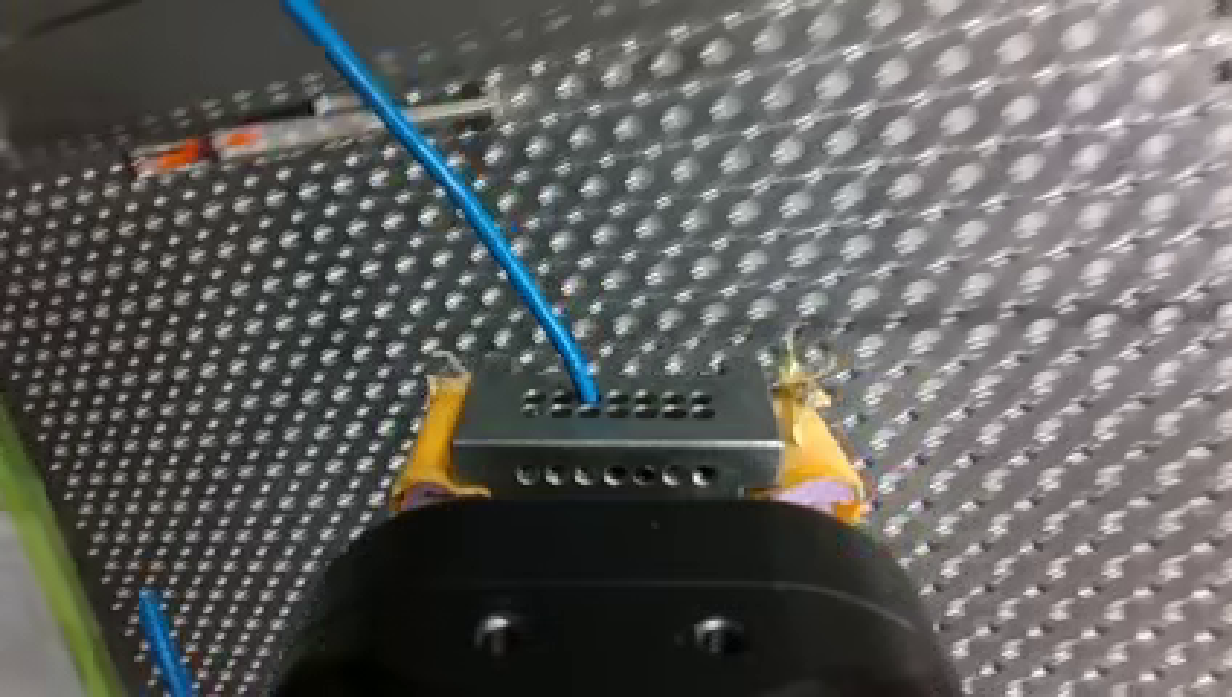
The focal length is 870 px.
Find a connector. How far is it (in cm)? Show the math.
Pixel: (617, 454)
Endpoints: (454, 429), (777, 429)
Apparent size = 777 − 454 = 323 px
Physical size ≈ 4.3 cm
Depth = focal length × physical size ÷ apparent size = 870 × 4.3 ÷ 323 = 11.6 cm
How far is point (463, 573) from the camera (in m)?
0.079
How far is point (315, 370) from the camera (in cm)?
44.3
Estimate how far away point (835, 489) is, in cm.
11.8
